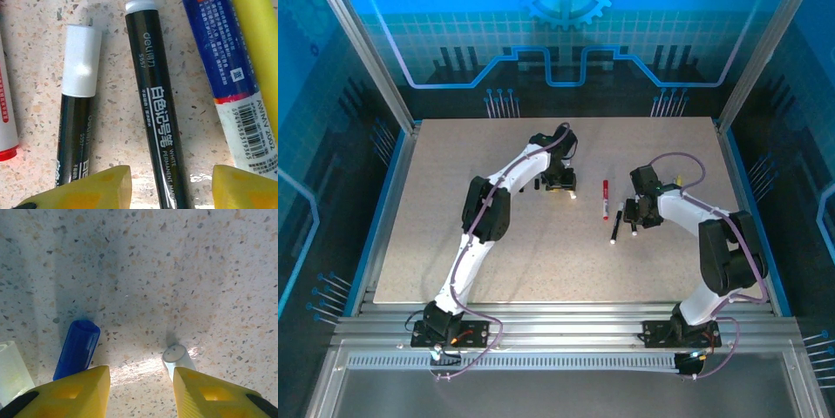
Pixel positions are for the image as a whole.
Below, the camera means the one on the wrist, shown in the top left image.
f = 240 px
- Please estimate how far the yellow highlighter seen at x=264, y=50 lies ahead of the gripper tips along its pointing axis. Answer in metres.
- Approx. 0.022 m.
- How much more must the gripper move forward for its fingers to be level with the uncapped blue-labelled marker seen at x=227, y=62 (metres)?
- I'd say 0.019 m.
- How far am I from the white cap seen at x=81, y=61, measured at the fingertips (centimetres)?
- It measures 6.1 cm.
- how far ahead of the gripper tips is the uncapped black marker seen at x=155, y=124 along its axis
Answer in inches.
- Close to 0.6 in.
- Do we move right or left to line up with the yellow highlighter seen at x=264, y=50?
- Right.
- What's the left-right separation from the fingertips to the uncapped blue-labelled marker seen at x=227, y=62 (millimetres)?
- I'd say 22 mm to the right.
